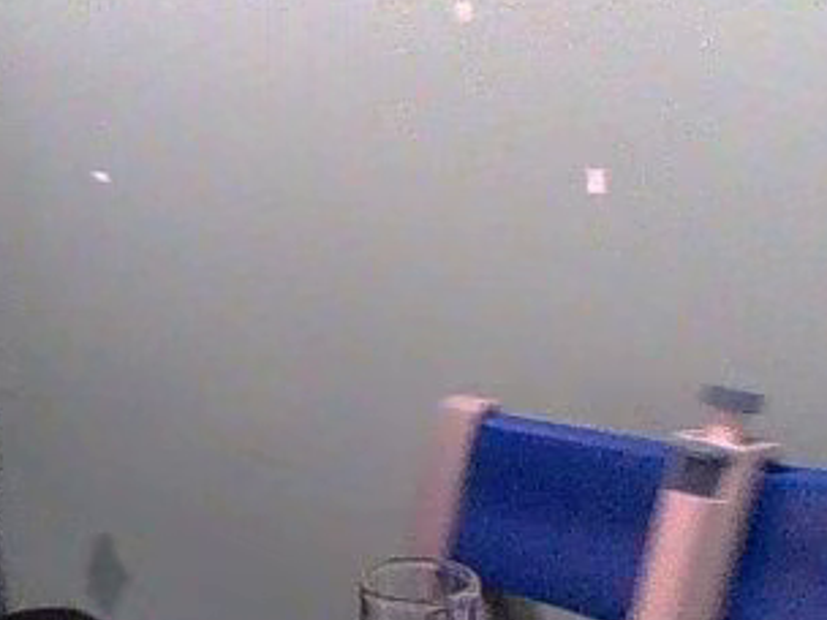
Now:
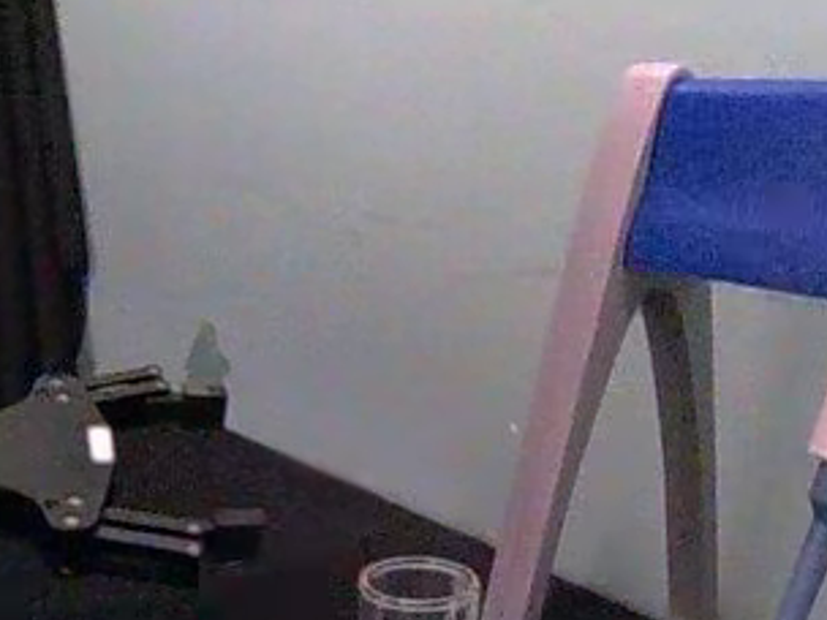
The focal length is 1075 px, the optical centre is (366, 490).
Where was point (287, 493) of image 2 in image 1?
out of view
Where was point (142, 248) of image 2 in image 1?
[42, 462]
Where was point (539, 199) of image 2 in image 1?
[396, 454]
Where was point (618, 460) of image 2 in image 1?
out of view
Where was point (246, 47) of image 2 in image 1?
[129, 294]
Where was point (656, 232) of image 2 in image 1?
[474, 547]
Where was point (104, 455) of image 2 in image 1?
out of view
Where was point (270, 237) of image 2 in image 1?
[160, 464]
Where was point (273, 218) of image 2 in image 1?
[162, 447]
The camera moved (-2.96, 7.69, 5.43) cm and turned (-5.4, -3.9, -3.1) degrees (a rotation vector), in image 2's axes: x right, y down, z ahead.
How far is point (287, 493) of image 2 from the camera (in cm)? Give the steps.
Match in image 1: out of view, so can't triangulate
Depth ≈ 72.8 cm
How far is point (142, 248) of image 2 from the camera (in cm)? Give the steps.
Match in image 1: (42, 462)
Lens distortion: small
With the camera's turn undone = (42, 462) rotated by (5.4, 3.9, 3.1) degrees = (123, 346)
Shift in y = 346 - 248 = 98 px
Pixels from centre = 346 - 490 = -144 px
Depth = (focal length · move down - pixels from centre · move ahead) / shift = (1075 · 7.69 - (-144) · 5.43) / 98 = (8266.75 - (-781.92)) / 98 = 9048.67 / 98 = 92.3 cm
